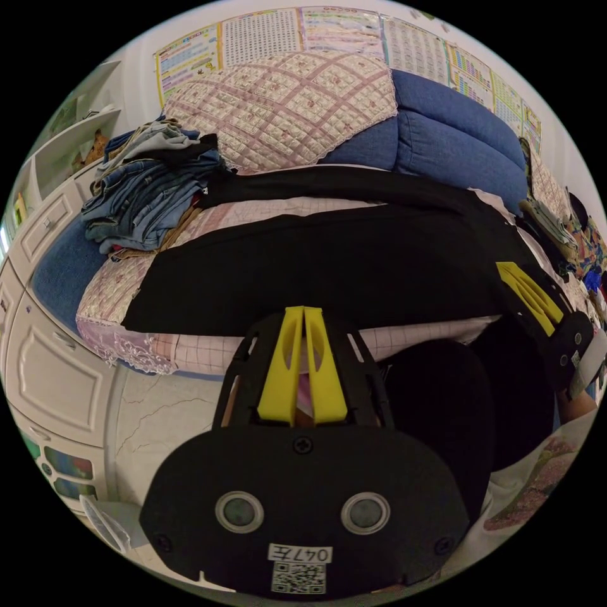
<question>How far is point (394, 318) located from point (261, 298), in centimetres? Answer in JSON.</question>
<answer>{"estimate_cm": 21.9}</answer>
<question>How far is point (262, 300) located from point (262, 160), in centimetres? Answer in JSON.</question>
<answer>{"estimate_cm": 83.2}</answer>
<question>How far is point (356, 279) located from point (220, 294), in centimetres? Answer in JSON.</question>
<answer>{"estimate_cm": 24.3}</answer>
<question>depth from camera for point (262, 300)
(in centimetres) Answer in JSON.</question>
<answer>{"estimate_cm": 28.8}</answer>
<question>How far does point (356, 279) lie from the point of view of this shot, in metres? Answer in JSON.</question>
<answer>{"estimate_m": 0.299}</answer>
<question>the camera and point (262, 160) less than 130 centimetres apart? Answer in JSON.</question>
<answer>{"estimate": true}</answer>
